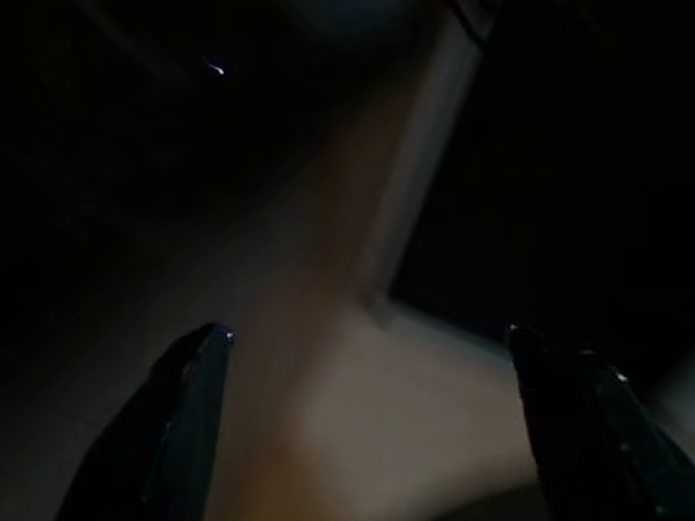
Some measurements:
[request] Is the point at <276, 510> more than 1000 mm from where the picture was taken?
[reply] Nope
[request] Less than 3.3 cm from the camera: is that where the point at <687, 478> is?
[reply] Nope
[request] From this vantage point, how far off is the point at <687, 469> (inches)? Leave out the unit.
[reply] 2.8
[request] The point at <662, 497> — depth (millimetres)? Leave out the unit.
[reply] 66
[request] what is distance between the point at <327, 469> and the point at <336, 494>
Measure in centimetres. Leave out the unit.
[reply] 4.0
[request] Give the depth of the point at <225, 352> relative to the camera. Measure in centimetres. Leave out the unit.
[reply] 11.1
